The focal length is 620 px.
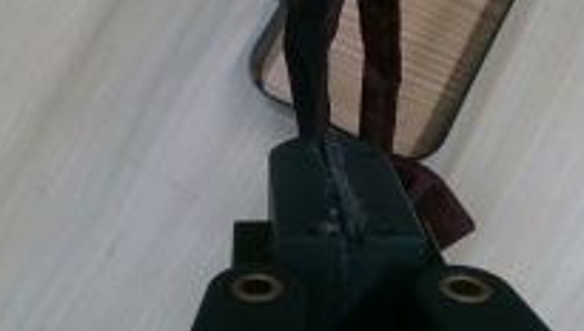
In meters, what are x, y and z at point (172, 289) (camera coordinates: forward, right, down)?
(0.309, -0.060, 0.062)

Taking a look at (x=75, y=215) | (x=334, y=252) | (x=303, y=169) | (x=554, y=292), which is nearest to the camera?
(x=334, y=252)

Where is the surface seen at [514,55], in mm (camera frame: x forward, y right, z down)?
(312, 111, -55)

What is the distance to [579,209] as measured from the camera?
0.298 m

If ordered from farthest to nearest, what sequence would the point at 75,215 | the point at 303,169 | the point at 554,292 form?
the point at 75,215
the point at 554,292
the point at 303,169

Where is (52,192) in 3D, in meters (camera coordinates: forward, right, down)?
(0.323, -0.127, 0.014)

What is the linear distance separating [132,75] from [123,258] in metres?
0.097

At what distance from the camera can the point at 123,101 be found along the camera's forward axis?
327 millimetres

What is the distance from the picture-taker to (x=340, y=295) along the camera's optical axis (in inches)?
3.24

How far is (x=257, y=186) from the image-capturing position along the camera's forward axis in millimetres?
313

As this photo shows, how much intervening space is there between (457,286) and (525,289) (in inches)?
9.43

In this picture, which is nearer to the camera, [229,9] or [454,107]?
[454,107]

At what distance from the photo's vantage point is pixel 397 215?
0.287 ft

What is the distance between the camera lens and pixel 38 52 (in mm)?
336

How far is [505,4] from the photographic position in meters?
0.306

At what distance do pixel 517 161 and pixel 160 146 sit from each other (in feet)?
0.586

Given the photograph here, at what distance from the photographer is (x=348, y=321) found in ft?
0.272

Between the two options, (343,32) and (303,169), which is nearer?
(303,169)

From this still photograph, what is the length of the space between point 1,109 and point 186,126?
0.349ft

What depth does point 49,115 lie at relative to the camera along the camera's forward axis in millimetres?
329

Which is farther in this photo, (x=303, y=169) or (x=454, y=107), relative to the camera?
(x=454, y=107)

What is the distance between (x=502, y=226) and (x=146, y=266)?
0.579ft

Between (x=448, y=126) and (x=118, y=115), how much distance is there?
170mm
